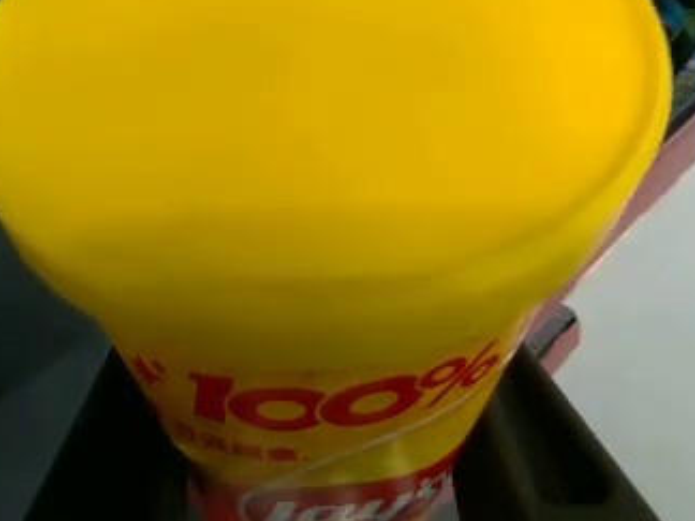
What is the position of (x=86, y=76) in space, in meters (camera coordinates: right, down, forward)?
(-0.024, -0.017, 0.063)

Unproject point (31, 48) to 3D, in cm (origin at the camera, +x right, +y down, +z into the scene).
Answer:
(-3.0, -2.0, 6.5)

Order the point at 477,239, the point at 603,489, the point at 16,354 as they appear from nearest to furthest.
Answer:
1. the point at 477,239
2. the point at 603,489
3. the point at 16,354

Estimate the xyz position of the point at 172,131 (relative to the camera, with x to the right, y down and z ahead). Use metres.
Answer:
(-0.015, -0.011, 0.061)

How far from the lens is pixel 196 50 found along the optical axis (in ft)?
0.213

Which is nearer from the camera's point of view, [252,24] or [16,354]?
[252,24]

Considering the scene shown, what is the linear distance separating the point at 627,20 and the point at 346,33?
0.024 metres

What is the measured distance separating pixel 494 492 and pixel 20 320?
14.72 inches

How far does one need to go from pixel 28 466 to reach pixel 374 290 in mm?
341

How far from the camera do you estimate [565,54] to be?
0.065 meters

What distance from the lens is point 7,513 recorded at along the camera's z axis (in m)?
0.318

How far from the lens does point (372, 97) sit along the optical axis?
0.206 feet

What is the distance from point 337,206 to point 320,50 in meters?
0.017

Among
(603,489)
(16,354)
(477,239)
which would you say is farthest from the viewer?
(16,354)

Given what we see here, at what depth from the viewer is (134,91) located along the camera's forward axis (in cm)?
6.3

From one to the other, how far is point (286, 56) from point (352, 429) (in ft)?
0.118

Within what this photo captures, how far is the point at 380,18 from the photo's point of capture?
2.64 inches

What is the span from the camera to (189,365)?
0.062 m

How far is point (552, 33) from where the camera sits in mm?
67

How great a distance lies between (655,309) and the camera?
1.608 meters

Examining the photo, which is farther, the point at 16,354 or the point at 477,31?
the point at 16,354

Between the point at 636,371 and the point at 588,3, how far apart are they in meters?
1.625

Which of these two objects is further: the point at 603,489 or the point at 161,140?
the point at 603,489
